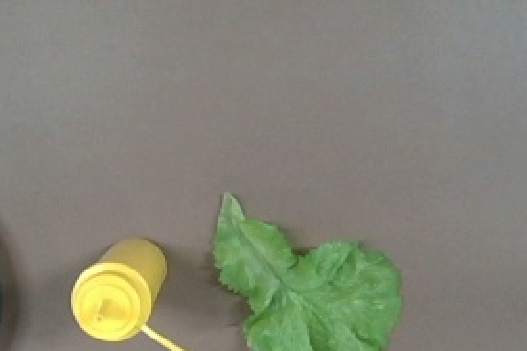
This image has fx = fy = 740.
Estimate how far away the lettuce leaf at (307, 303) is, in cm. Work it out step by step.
Real size ≈ 14.2 cm
Opposite edges: (217, 270), (389, 334)
Size in the image = √((389 - 217)² + (334 - 270)²) = 184 px
Distance from the camera = focal length × real size / size in the image = 740 × 14.2 / 184 = 57.1 cm
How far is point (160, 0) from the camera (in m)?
0.53
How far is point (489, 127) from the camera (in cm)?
54.9
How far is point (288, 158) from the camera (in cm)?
55.4
